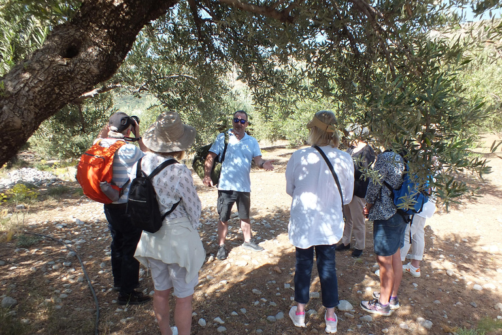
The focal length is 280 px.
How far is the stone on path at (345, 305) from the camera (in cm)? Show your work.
Endpoints: (337, 306), (352, 306)
Real size ≈ 19.1 cm
Size in the image = 352 - 337 = 15 px
Depth = focal length * real size / size in the image = 280 * 19.1 / 15 = 356.5 cm
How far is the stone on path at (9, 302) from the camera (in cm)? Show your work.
Endpoints: (1, 302), (17, 302)
Real size ≈ 18.2 cm
Size in the image = 17 - 1 = 16 px
Depth = focal length * real size / size in the image = 280 * 18.2 / 16 = 318.5 cm
